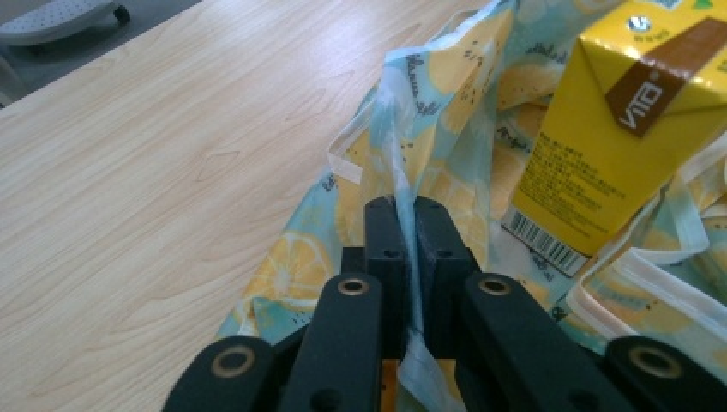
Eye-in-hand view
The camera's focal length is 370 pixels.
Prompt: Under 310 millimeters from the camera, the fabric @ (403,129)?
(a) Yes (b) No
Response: a

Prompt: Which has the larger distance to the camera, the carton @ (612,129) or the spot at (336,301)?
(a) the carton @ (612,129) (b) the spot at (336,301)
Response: a

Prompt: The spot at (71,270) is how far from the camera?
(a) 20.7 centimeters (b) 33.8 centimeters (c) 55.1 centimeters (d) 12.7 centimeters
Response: a

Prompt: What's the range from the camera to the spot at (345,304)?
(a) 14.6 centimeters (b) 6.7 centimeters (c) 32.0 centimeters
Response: b

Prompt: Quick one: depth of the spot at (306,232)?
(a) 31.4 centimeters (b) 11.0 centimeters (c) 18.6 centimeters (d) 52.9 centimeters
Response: c

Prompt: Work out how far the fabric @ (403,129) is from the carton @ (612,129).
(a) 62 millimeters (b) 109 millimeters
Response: a

